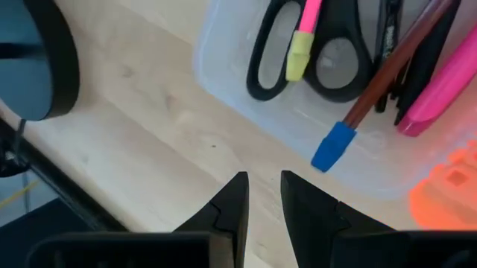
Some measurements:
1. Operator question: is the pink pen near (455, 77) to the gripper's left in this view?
no
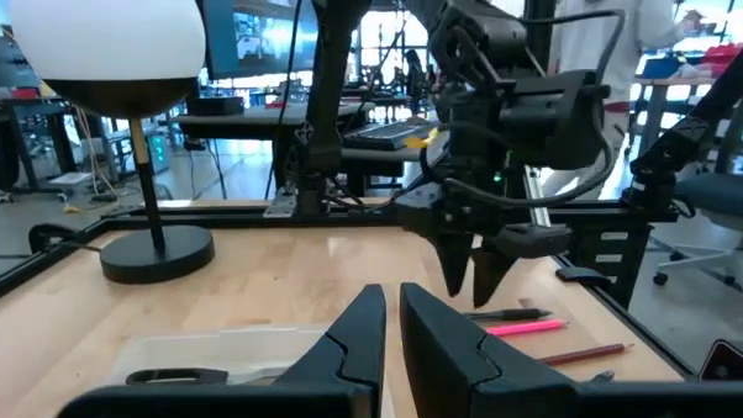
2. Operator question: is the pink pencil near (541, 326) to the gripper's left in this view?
no
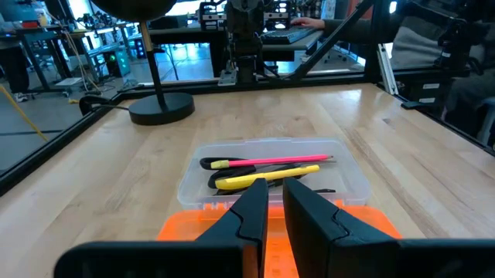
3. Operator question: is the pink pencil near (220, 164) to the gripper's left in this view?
yes
